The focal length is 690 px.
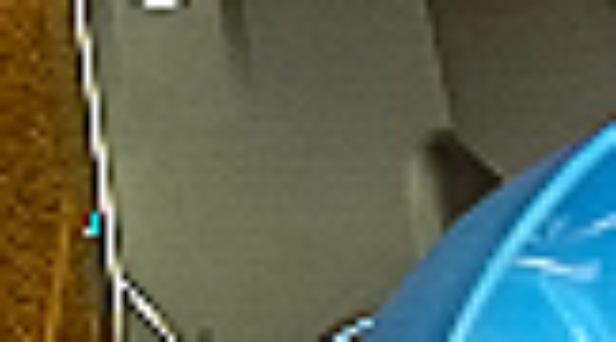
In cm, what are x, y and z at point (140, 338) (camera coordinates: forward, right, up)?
(38.5, -9.7, -9.7)

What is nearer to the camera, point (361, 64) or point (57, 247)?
point (361, 64)

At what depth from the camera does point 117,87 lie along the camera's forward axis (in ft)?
1.34

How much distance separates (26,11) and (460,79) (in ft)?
1.45

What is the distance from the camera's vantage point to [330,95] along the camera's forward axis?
17.41 inches

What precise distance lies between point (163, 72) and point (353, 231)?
151mm

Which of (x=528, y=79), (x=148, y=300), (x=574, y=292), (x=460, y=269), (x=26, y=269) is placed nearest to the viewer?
(x=460, y=269)

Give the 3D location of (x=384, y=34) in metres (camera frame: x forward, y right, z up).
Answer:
(0.460, 0.046, 0.086)

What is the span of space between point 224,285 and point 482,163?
0.595 feet

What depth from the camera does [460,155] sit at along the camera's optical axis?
453 millimetres

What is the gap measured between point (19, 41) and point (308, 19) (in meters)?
0.37

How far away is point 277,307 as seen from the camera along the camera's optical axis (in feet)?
1.32

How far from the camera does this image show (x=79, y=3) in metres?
0.41

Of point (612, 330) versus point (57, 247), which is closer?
point (612, 330)

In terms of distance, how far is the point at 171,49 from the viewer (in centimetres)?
42.2

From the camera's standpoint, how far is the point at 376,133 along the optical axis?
0.44 meters

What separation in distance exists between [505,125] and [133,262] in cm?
27.0

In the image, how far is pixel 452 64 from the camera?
49.9cm

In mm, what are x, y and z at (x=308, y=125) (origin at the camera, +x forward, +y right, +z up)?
(434, -1, 28)

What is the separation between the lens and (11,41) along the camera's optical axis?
0.68m

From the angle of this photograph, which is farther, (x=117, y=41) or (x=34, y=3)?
(x=34, y=3)

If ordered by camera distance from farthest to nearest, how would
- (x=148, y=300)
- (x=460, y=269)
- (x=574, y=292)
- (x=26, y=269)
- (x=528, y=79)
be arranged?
1. (x=26, y=269)
2. (x=528, y=79)
3. (x=148, y=300)
4. (x=574, y=292)
5. (x=460, y=269)

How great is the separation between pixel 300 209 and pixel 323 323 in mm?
70
